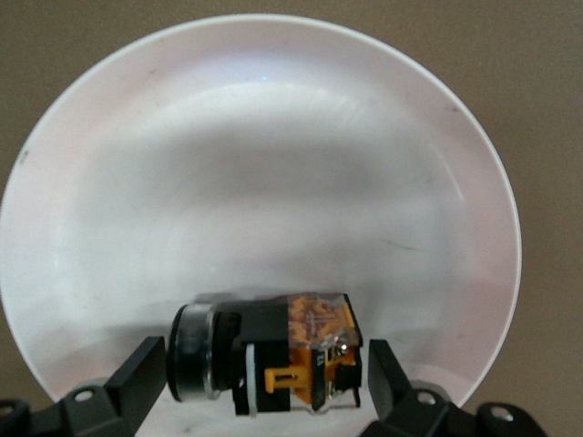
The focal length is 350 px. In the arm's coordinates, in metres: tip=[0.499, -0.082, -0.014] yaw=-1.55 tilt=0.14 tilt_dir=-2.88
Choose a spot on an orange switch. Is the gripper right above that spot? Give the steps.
Orange switch: at (274, 355)
Where the gripper would land: (270, 348)
Error right in the image: about 0.003 m
Error up in the image: about 0.027 m
Image right, in the arm's axes = (cos(yaw), sin(yaw)) = (cos(-1.55), sin(-1.55)) = (0.021, -1.000)
Image up, in the arm's axes = (-sin(yaw), cos(yaw)) = (1.000, 0.021)
Move = error right * image right + error up * image up = 0.003 * (0.021, -1.000) + 0.027 * (1.000, 0.021) = (0.027, -0.002) m
Goal = tip + move = (0.499, -0.082) + (0.027, -0.002) = (0.526, -0.084) m
Length of the move = sqrt(0.027^2 + (-0.002)^2) = 0.027 m
Lined up (within 0.02 m)? 0.027 >= 0.02, so no
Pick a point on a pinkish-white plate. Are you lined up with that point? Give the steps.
Pinkish-white plate: at (265, 136)
Where the gripper would land: (270, 348)
Error right in the image: about 0.001 m
Error up in the image: about 0.096 m
Image right, in the arm's axes = (cos(yaw), sin(yaw)) = (cos(-1.55), sin(-1.55)) = (0.021, -1.000)
Image up, in the arm's axes = (-sin(yaw), cos(yaw)) = (1.000, 0.021)
Move = error right * image right + error up * image up = 0.001 * (0.021, -1.000) + 0.096 * (1.000, 0.021) = (0.096, 0.001) m
Goal = tip + move = (0.499, -0.082) + (0.096, 0.001) = (0.595, -0.081) m
Length of the move = sqrt(0.096^2 + 0.001^2) = 0.096 m
Lined up (within 0.02 m)? 0.096 >= 0.02, so no
